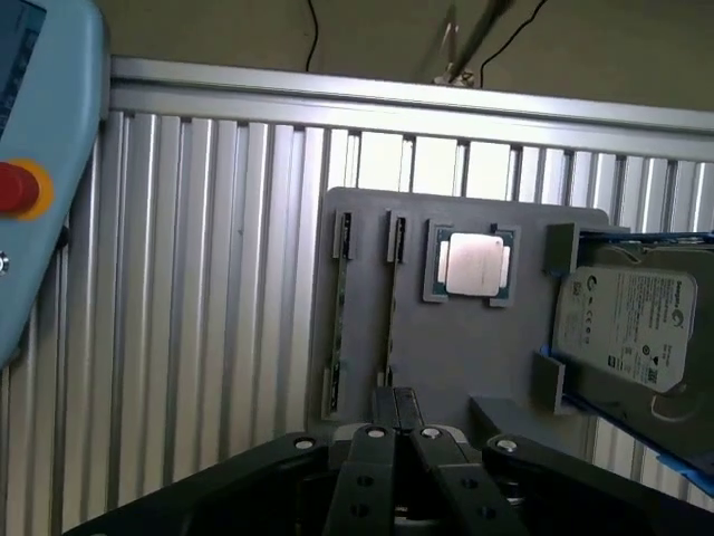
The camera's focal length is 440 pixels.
With the point at (403, 303) as zero, what's the depth of the point at (682, 31) (millimeters)? A rough figure will do. Leave out the unit.
=> 851
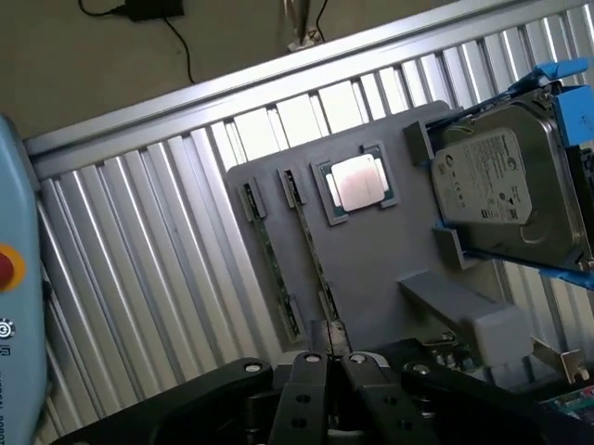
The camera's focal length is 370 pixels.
With the point at (178, 398) as zero, what's the depth of the point at (174, 93) (millimeters)? A rough figure will do. Leave out the unit.
=> 230
